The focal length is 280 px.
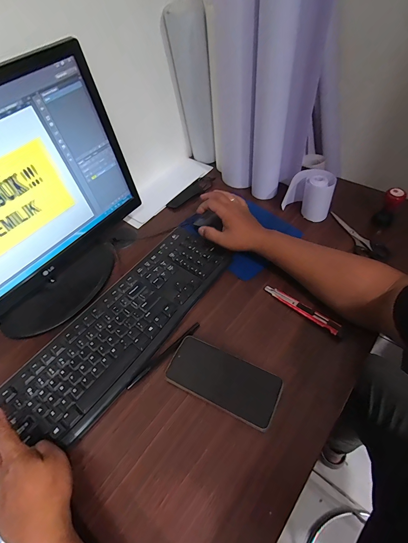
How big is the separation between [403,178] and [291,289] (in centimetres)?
92.2

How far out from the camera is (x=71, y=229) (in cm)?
49.1

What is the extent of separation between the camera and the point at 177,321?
0.481 m

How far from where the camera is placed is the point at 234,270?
540mm

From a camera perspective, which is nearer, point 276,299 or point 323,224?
point 276,299

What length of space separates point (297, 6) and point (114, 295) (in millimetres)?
537

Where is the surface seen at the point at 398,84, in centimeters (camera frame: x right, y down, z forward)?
(37.2, -35.9, 54.1)

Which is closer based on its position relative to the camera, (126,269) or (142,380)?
(142,380)

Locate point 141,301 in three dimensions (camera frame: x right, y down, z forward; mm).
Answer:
(-111, 54, 504)

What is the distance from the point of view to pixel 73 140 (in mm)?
429

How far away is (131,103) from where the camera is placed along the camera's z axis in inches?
26.41

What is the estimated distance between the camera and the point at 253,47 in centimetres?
47.1

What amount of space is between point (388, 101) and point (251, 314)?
59.2 cm

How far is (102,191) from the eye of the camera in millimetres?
505

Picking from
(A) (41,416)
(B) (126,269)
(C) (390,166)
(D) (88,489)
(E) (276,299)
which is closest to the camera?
(D) (88,489)

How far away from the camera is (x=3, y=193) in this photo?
15.22 inches

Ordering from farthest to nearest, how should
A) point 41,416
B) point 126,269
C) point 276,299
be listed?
point 126,269, point 276,299, point 41,416

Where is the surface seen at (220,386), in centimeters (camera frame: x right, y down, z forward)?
(2.4, 16.8, 41.1)

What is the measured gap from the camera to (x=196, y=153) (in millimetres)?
780

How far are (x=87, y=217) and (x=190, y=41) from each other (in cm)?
41.1

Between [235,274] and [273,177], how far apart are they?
0.260m

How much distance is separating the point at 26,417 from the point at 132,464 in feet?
0.550

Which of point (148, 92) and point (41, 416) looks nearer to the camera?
point (41, 416)
